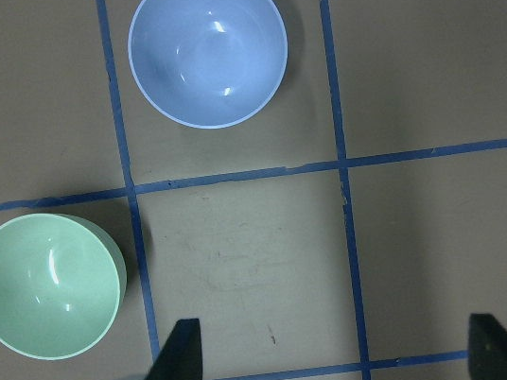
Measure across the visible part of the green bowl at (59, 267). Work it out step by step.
Actual size ≈ 14.7 cm
Edge pixels: (59, 215), (59, 358)
Apparent size = 358 - 215 = 143 px
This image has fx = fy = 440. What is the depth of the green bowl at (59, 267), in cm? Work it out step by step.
Distance = focal length * actual size / apparent size = 440 * 14.7 / 143 = 45.2 cm
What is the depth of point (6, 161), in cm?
49.7
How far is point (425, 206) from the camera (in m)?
0.496
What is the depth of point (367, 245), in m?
0.501
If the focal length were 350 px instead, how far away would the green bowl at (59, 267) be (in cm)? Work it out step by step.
Distance = focal length * actual size / apparent size = 350 * 14.7 / 143 = 36.0 cm
